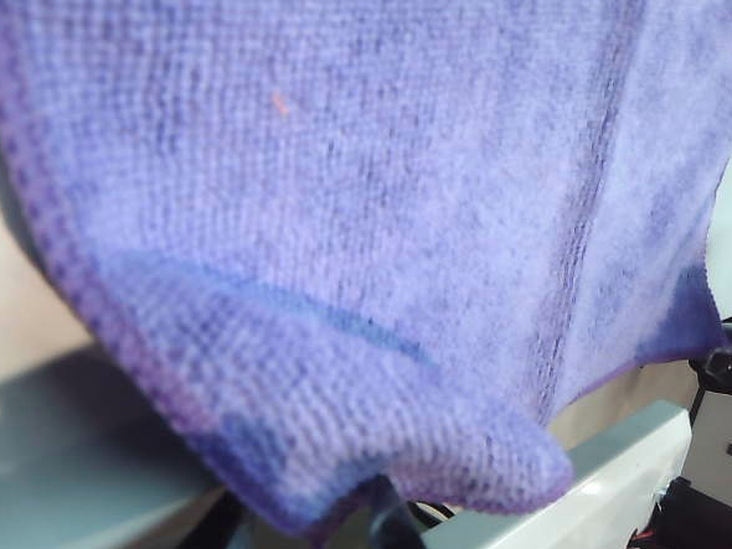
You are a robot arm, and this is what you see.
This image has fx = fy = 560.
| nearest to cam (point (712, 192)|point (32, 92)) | Point (32, 92) |
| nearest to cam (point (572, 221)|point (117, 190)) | Point (117, 190) |
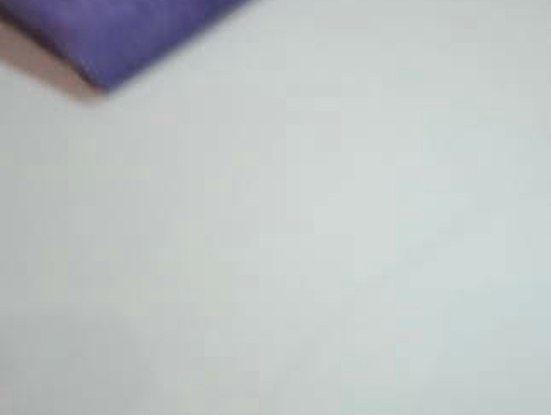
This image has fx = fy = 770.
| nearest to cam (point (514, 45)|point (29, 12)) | Point (514, 45) |
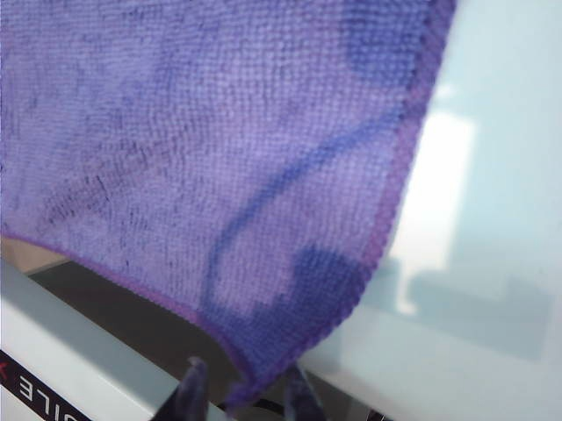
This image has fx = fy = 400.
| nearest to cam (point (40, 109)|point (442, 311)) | Point (442, 311) |
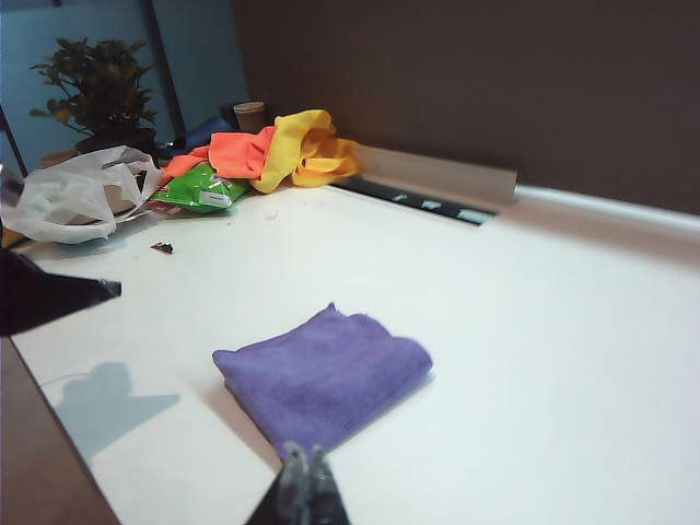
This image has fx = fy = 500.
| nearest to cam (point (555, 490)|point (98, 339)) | Point (555, 490) |
